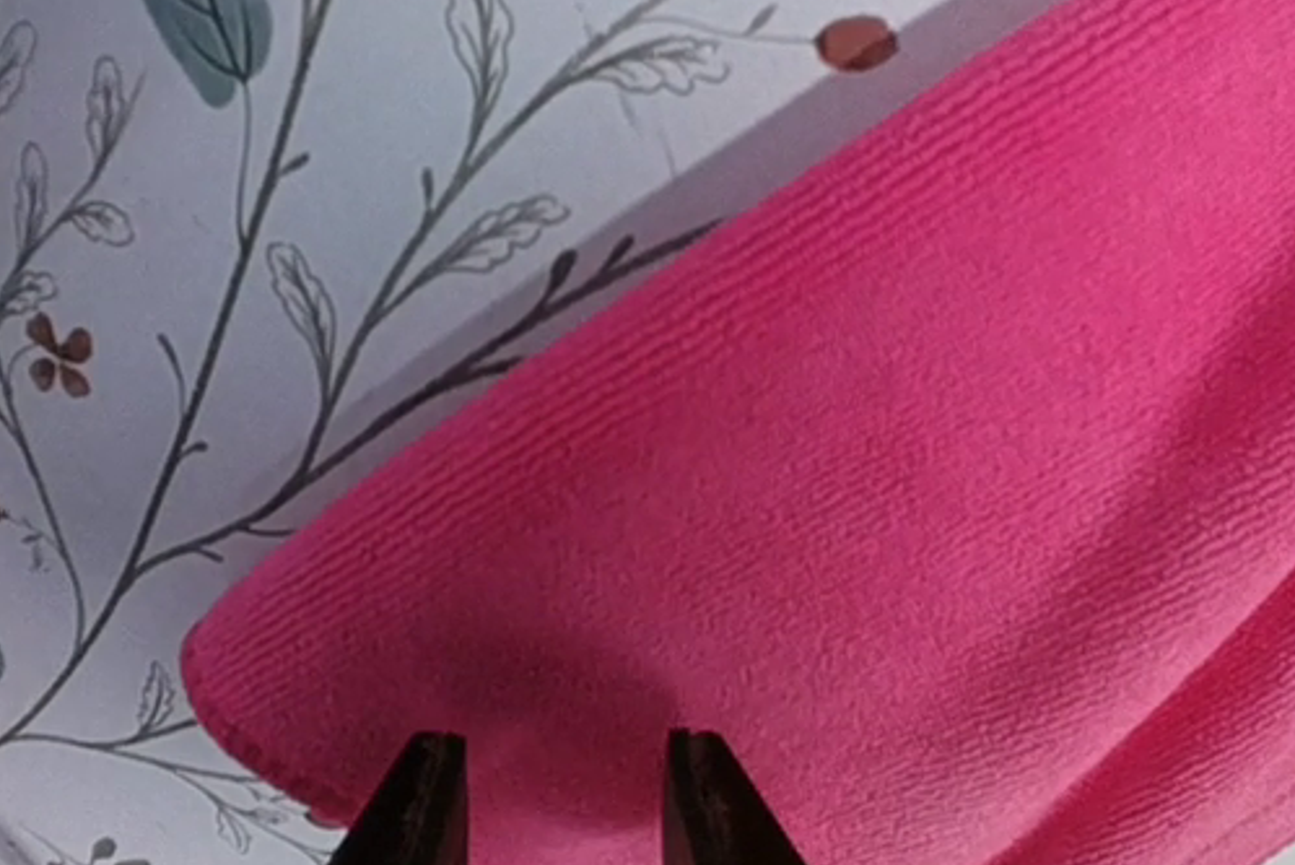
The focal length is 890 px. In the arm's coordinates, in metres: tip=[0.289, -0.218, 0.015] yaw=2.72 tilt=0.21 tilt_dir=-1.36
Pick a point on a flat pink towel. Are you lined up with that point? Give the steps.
Flat pink towel: at (987, 489)
Where the gripper would land: (569, 750)
Error right in the picture ≈ 0.043 m
Error up in the picture ≈ 0.036 m
Picture right, in the arm's axes = (cos(yaw), sin(yaw)) = (cos(2.72), sin(2.72)) = (-0.912, 0.409)
Picture up, in the arm's axes = (-sin(yaw), cos(yaw)) = (-0.409, -0.912)
Move = error right * picture right + error up * picture up = 0.043 * (-0.912, 0.409) + 0.036 * (-0.409, -0.912) = (-0.054, -0.015) m
Goal = tip + move = (0.289, -0.218) + (-0.054, -0.015) = (0.235, -0.233) m
Length of the move = sqrt((-0.054)^2 + (-0.015)^2) = 0.056 m
Lined up (within 0.02 m)? 0.056 >= 0.02, so no
